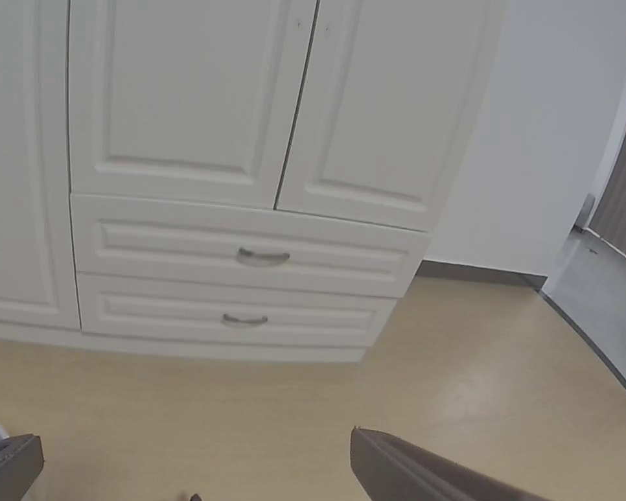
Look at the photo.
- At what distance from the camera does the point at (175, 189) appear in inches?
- Around 22.7 in.
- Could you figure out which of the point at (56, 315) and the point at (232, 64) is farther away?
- The point at (56, 315) is the more distant one.
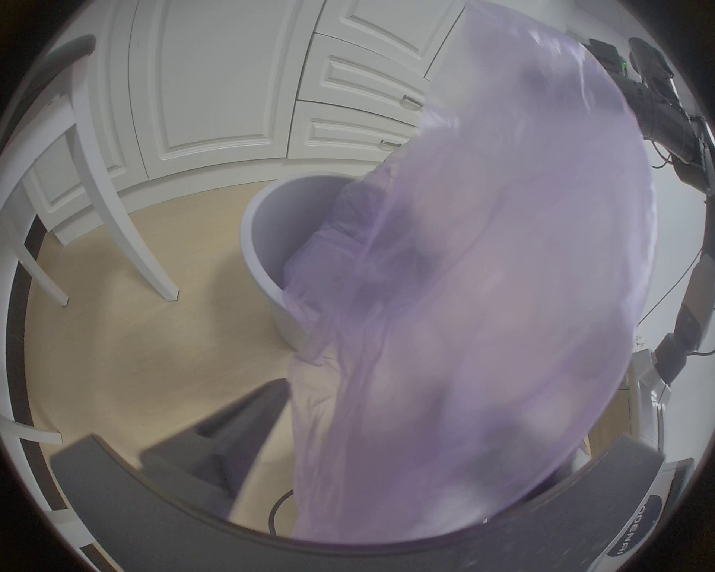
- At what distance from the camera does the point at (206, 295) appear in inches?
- Around 12.7 in.
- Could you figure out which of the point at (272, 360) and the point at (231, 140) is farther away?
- The point at (231, 140) is the more distant one.
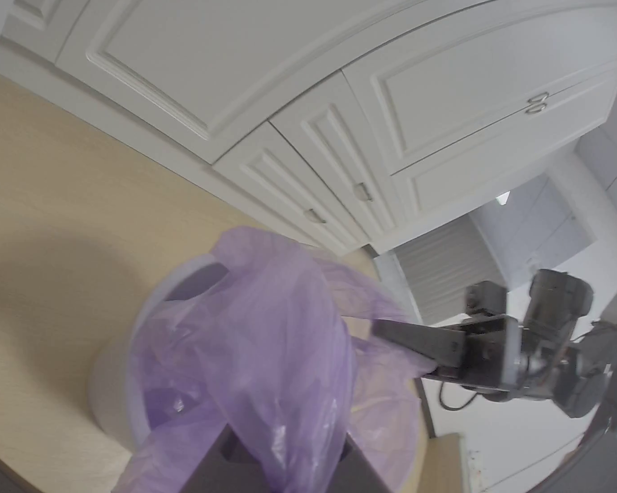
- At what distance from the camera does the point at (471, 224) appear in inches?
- Around 196.4 in.
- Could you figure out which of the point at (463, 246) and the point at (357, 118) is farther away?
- The point at (463, 246) is the more distant one.
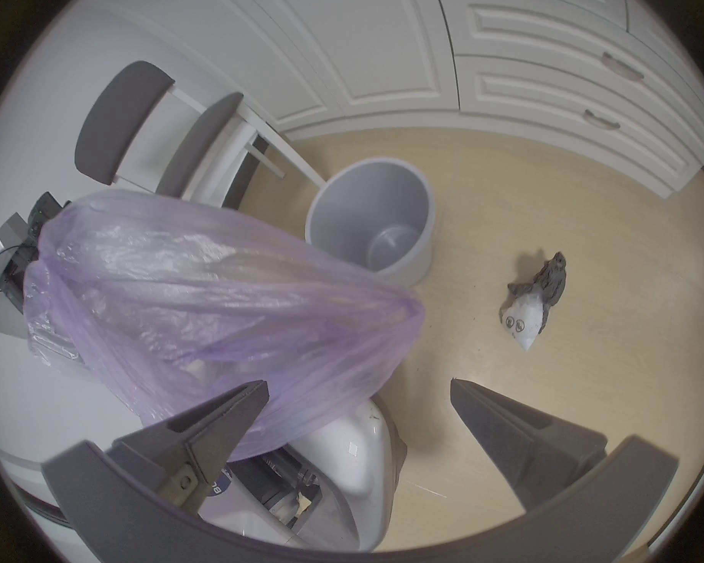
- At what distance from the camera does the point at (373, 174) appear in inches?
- Around 13.9 in.
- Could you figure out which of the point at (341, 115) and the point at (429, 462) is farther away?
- The point at (341, 115) is the more distant one.
